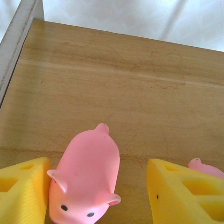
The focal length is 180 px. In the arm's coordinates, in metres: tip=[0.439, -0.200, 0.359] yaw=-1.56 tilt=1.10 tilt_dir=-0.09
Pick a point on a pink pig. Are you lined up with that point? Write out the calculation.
Pink pig: pixel (86, 172)
Where the gripper would land, going straight down: (99, 168)
Error right in the picture ~ -0.008 m
Error up in the picture ~ -0.007 m
Picture right, in the arm's axes = (cos(yaw), sin(yaw)) = (cos(-1.56), sin(-1.56)) = (0.011, -1.000)
Picture up, in the arm's axes = (-sin(yaw), cos(yaw)) = (1.000, 0.011)
Move = error right * picture right + error up * picture up = -0.008 * (0.011, -1.000) + (-0.007) * (1.000, 0.011) = (-0.007, 0.008) m
New position = tip + move = (0.439, -0.200) + (-0.007, 0.008) = (0.432, -0.192) m
Length of the move = sqrt((-0.007)**2 + 0.008**2) = 0.011 m
Lined up (within 0.02 m)? 0.011 < 0.02, so yes
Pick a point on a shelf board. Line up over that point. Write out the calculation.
Shelf board: pixel (126, 88)
Where the gripper would land, going straight down: (99, 168)
Error right in the picture ~ 0.024 m
Error up in the picture ~ 0.067 m
Picture right, in the arm's axes = (cos(yaw), sin(yaw)) = (cos(-1.56), sin(-1.56)) = (0.011, -1.000)
Picture up, in the arm's axes = (-sin(yaw), cos(yaw)) = (1.000, 0.011)
Move = error right * picture right + error up * picture up = 0.024 * (0.011, -1.000) + 0.067 * (1.000, 0.011) = (0.067, -0.023) m
New position = tip + move = (0.439, -0.200) + (0.067, -0.023) = (0.506, -0.223) m
Length of the move = sqrt(0.067**2 + (-0.023)**2) = 0.071 m
Lined up to begin with (within 0.02 m)? 0.071 >= 0.02, so no
